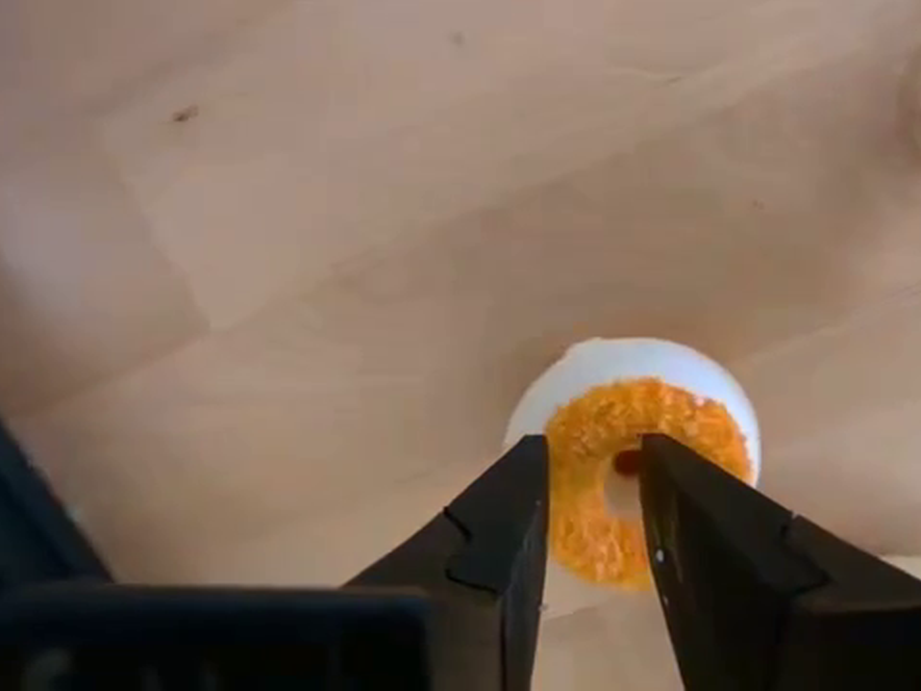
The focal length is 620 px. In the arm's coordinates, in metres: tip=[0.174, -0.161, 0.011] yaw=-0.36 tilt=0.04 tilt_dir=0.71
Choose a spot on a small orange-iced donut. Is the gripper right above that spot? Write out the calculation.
Small orange-iced donut: pixel (637, 470)
Spot straight below the gripper: (573, 455)
Offset right in the image ≈ 0.007 m
Offset up in the image ≈ 0.008 m, ignoring height (the point only appears below the landing spot because of the viewpoint)
Image right, in the arm's axes = (cos(yaw), sin(yaw)) = (cos(-0.36), sin(-0.36)) = (0.936, -0.352)
Image up, in the arm's axes = (-sin(yaw), cos(yaw)) = (0.352, 0.936)
Move = offset right × image right + offset up × image up = 0.007 × (0.936, -0.352) + 0.008 × (0.352, 0.936) = (0.009, 0.005) m
Goal = tip + move = (0.174, -0.161) + (0.009, 0.005) = (0.183, -0.156) m
Distance to move = √(0.009² + 0.005²) = 0.010 m
Lined up (within 0.02 m)? 0.010 < 0.02, so yes
